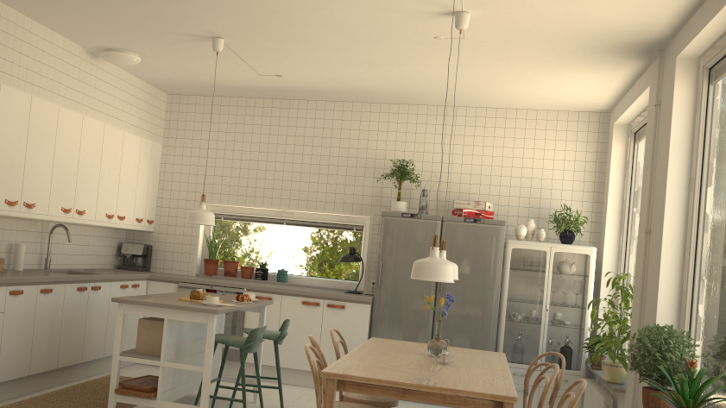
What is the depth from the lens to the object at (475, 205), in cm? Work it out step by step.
Opposite edges: (453, 203), (493, 206)
Physical size across the view ≈ 38.1 cm
Size in pixels = sqrt((493 - 453)^2 + (206 - 203)^2) = 40 px
Focal length ≈ 770 px
Depth = focal length * physical size / size in pixels = 770 * 38.1 / 40 = 733.4 cm
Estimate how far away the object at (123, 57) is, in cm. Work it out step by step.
Opposite edges: (100, 53), (140, 62)
Physical size across the view ≈ 35.8 cm
Size in pixels = sqrt((140 - 100)^2 + (62 - 53)^2) = 41 px
Depth = focal length * physical size / size in pixels = 770 * 35.8 / 41 = 672.3 cm
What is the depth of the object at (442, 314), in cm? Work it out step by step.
Opposite edges: (434, 295), (438, 356)
Physical size across the view ≈ 36.5 cm
Size in pixels = sqrt((438 - 434)^2 + (356 - 295)^2) = 61 px
Depth = focal length * physical size / size in pixels = 770 * 36.5 / 61 = 460.7 cm
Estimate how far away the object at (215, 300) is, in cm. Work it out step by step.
Opposite edges: (178, 300), (221, 300)
Physical size across the view ≈ 31.9 cm
Size in pixels = 221 - 178 = 43 px
Depth = focal length * physical size / size in pixels = 770 * 31.9 / 43 = 571.2 cm
